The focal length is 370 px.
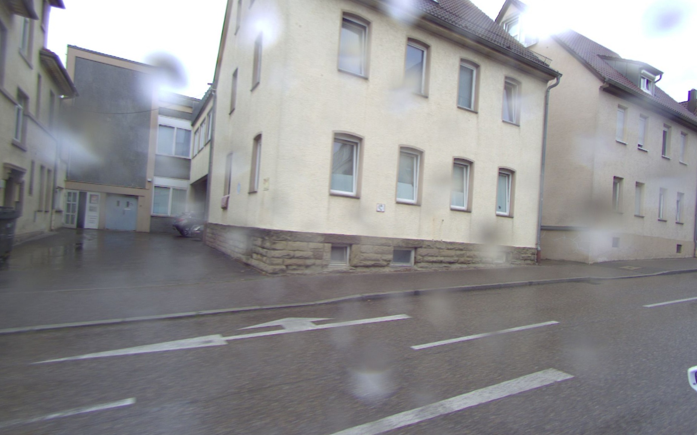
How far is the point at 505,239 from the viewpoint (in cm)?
1297

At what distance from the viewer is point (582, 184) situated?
15.7 m

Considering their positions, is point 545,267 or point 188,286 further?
point 545,267

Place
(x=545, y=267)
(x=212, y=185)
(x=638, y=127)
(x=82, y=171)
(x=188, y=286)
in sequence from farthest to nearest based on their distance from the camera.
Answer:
(x=82, y=171) → (x=638, y=127) → (x=212, y=185) → (x=545, y=267) → (x=188, y=286)

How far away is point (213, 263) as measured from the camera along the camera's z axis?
10.4 meters

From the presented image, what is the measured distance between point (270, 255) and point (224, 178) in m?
6.74

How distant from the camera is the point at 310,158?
924 centimetres

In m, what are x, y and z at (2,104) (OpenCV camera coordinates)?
(-10.82, -3.40, 11.59)

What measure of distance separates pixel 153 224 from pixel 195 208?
11.9ft

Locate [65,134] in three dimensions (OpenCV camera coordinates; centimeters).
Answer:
(-1616, -457, 2120)

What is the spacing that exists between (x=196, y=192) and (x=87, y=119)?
7.14 meters

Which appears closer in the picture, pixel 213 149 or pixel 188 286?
pixel 188 286

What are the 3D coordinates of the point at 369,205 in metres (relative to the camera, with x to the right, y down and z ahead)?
(0.56, -0.31, 10.13)

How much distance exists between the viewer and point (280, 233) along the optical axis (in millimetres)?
8863

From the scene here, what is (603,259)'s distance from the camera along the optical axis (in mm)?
15680

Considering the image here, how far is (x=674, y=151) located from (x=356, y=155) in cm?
1908

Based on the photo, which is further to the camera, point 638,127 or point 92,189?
point 92,189

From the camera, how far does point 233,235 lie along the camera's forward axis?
1166cm

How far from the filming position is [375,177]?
401 inches

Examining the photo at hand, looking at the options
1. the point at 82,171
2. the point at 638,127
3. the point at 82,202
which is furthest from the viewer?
the point at 82,202

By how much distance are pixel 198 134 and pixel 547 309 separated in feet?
66.6

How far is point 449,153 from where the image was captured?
455 inches

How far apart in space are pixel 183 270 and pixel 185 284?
167 cm
